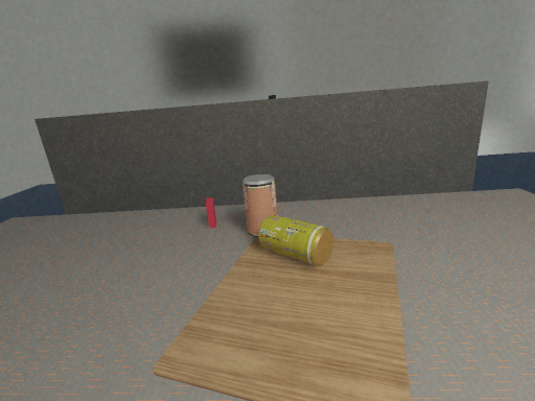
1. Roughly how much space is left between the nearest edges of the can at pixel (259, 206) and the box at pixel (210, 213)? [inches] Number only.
3
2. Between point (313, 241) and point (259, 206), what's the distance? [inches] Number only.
6
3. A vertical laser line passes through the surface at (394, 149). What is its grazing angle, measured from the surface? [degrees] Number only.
0
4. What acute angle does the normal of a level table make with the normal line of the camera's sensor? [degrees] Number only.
71
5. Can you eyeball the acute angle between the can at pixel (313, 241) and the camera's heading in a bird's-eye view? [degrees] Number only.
48
